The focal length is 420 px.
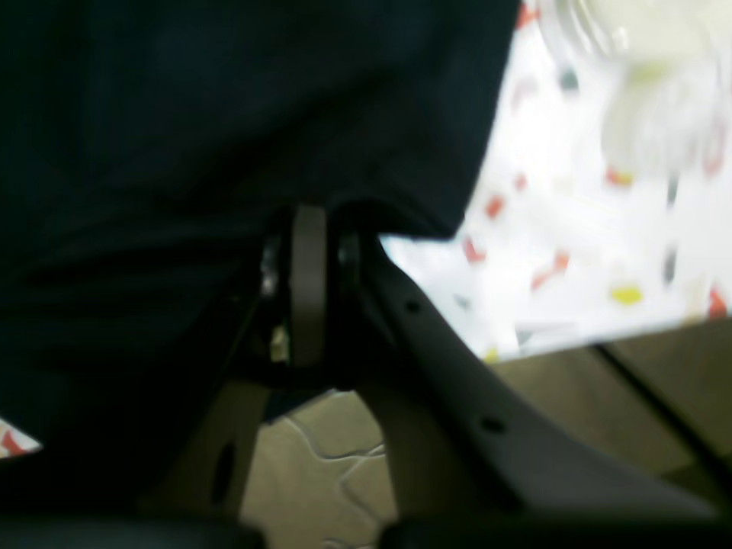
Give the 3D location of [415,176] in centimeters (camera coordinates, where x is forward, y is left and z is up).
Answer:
(15.5, -1.7, 3.6)

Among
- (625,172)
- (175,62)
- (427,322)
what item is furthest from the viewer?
(625,172)

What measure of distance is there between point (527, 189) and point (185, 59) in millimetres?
135

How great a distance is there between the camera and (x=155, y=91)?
0.138 metres

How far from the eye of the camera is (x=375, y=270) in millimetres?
93

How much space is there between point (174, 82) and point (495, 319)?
157 mm

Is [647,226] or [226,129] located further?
[647,226]

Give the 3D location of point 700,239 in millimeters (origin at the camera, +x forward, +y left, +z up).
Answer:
(181, -132, 14)

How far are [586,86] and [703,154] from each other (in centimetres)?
5.3

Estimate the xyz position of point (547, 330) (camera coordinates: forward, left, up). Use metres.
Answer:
(0.191, -0.078, -0.024)

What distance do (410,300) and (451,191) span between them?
87 mm

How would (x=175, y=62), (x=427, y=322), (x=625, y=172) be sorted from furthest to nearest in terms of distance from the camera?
(x=625, y=172)
(x=175, y=62)
(x=427, y=322)

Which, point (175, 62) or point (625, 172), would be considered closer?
point (175, 62)

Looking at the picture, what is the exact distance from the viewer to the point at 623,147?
0.551 feet

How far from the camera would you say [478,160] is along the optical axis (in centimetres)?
16.3

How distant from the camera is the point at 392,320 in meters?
0.079

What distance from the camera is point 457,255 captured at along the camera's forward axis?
0.178m

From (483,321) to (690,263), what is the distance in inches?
3.32

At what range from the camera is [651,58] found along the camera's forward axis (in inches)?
6.14

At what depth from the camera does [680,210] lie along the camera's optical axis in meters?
0.177

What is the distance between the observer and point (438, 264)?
0.179 metres

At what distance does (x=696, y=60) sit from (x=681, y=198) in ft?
0.162
